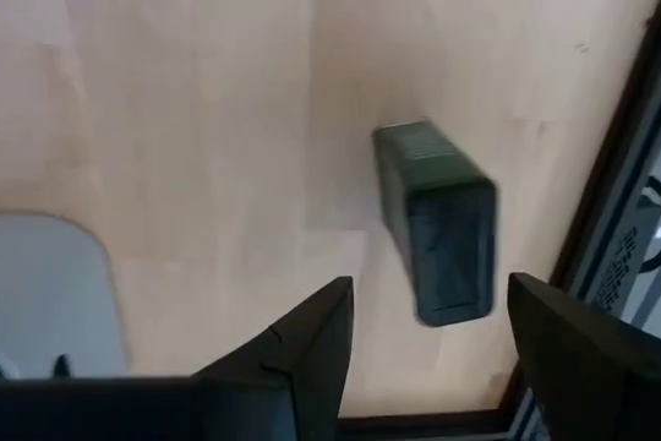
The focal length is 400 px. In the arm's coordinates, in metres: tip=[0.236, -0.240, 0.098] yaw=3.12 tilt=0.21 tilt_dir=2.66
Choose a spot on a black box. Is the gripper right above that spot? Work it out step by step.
Black box: at (441, 227)
Going straight down, the gripper lands at: (405, 241)
Error right in the picture ≈ 0.011 m
Error up in the picture ≈ 0.006 m
Picture right, in the arm's axes = (cos(yaw), sin(yaw)) = (cos(3.12), sin(3.12)) = (-1.000, 0.022)
Picture up, in the arm's axes = (-sin(yaw), cos(yaw)) = (-0.022, -1.000)
Move = error right × picture right + error up × picture up = 0.011 × (-1.000, 0.022) + 0.006 × (-0.022, -1.000) = (-0.011, -0.006) m
Goal = tip + move = (0.236, -0.240) + (-0.011, -0.006) = (0.225, -0.246) m
Length of the move = √((-0.011)² + (-0.006)²) = 0.013 m
Lined up (within 0.02 m)? 0.013 < 0.02, so yes
